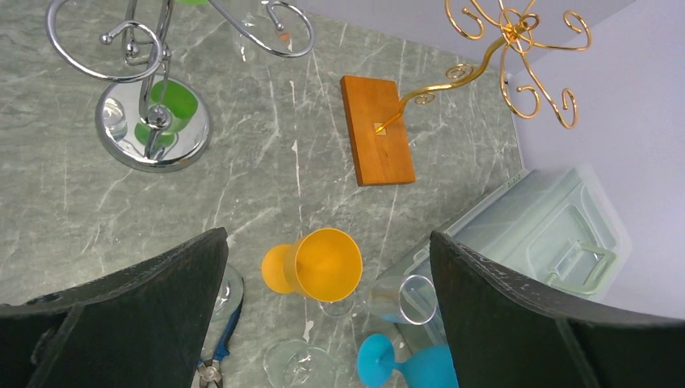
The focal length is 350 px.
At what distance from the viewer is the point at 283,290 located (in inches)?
20.87

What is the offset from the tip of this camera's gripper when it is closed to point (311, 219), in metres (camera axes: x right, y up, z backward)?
(-0.044, -0.021, -0.430)

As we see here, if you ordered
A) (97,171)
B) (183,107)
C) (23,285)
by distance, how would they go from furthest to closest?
(183,107)
(97,171)
(23,285)

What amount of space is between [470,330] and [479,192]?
733mm

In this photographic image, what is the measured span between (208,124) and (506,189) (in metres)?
0.531

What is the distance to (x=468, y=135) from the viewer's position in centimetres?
81.2

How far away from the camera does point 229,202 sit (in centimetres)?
52.5

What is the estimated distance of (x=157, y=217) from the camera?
476 millimetres

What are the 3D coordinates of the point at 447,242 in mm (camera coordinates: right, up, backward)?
(39, -17, -127)

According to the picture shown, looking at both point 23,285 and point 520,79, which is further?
point 520,79

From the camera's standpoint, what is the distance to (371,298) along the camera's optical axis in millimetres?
589

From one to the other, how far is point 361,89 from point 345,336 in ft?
1.460

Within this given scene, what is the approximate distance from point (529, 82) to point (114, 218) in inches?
38.99

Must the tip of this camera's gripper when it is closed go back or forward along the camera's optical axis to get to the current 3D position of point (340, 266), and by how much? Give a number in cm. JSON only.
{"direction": "forward", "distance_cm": 29.0}

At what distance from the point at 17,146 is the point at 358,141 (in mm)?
480

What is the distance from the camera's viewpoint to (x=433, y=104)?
779 mm

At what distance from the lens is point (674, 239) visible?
65.3 cm

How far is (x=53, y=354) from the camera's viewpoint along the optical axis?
6.0 cm

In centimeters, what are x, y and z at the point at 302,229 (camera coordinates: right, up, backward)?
(-6.3, -5.5, -56.8)

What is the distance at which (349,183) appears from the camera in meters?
0.630

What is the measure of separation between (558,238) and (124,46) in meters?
0.713

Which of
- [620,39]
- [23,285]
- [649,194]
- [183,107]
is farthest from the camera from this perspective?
[620,39]

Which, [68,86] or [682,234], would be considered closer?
[68,86]

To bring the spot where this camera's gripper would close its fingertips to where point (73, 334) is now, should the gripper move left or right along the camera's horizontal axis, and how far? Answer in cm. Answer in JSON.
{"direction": "left", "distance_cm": 4.4}

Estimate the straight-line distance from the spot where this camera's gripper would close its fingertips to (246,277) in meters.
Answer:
0.399

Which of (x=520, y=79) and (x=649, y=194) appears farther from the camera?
(x=520, y=79)

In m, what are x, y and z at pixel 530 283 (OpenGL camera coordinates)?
(0.050, -0.023, -0.091)
